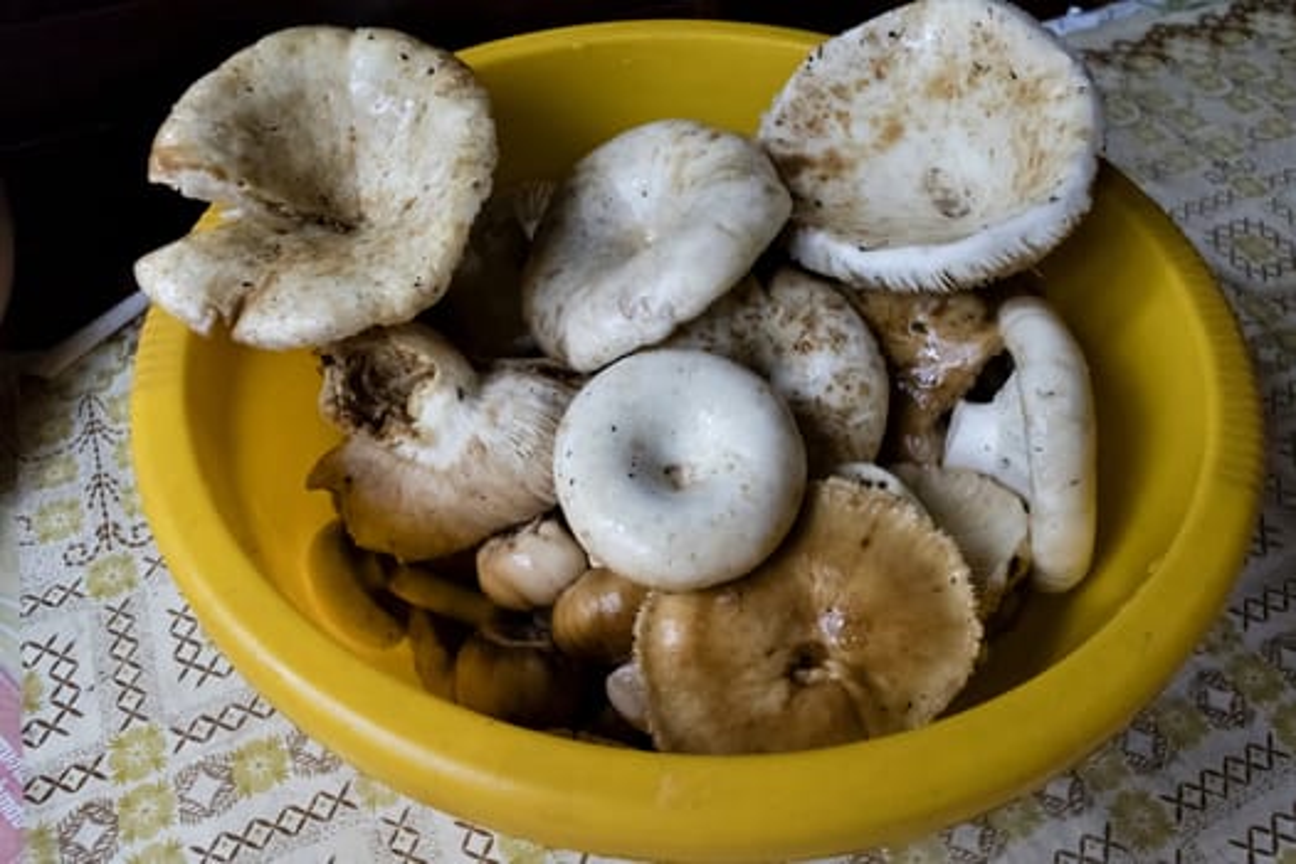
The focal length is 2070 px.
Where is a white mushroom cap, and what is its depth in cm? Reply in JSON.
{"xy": [322, 186], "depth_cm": 60.7}
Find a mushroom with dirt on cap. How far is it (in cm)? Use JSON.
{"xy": [815, 635], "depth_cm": 54.2}
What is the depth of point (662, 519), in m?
0.529
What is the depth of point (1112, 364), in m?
0.628
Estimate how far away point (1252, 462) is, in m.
0.552
